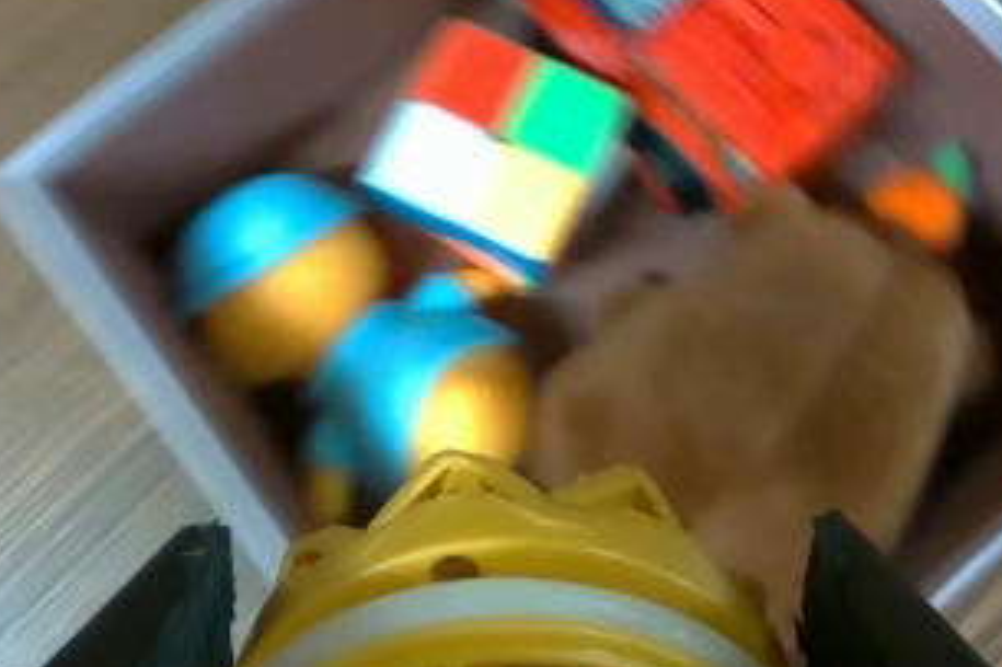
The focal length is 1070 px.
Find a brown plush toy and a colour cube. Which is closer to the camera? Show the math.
Brown plush toy: pixel (763, 382), depth ~ 23.0 cm
Colour cube: pixel (494, 165), depth ~ 26.9 cm
Depths: 23.0 < 26.9
Closer to the camera: brown plush toy
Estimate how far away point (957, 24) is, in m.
0.24
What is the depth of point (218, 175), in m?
0.29
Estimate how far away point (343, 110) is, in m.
0.32
